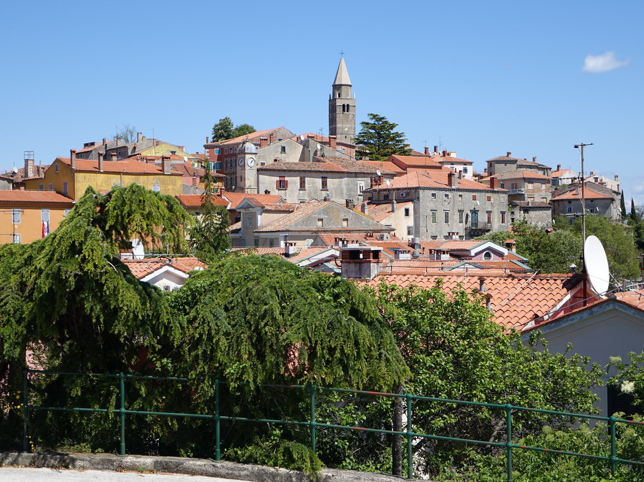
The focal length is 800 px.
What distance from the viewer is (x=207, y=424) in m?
8.71

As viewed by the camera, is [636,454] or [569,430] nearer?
[636,454]

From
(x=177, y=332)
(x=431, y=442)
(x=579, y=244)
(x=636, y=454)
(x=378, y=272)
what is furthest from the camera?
(x=579, y=244)

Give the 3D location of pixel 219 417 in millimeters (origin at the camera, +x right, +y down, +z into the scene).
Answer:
(-1063, 1836, 8293)

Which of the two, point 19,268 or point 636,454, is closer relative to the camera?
point 636,454

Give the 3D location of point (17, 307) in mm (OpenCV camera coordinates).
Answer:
(-3146, 685, 8252)

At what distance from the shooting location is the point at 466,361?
36.1 feet

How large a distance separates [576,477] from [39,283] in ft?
17.8

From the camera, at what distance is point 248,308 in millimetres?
8359

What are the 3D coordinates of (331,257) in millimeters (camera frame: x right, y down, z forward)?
(481, 819, 39312)

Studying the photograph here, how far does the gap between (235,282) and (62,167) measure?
75740 mm

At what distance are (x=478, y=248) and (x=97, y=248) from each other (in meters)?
41.7

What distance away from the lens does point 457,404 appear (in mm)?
10803

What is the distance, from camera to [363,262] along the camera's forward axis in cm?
2024

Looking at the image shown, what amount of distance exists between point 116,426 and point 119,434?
0.30 feet

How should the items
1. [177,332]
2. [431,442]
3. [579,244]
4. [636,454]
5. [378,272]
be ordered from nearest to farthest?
[636,454] < [177,332] < [431,442] < [378,272] < [579,244]

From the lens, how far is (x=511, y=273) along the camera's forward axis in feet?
73.9

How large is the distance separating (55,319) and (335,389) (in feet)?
9.66

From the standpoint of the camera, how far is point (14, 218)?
72.6 m

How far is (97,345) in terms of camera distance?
8857 millimetres

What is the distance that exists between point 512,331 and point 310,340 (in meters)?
5.10

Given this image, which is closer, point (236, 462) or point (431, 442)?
point (236, 462)

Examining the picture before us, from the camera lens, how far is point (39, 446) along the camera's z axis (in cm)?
879
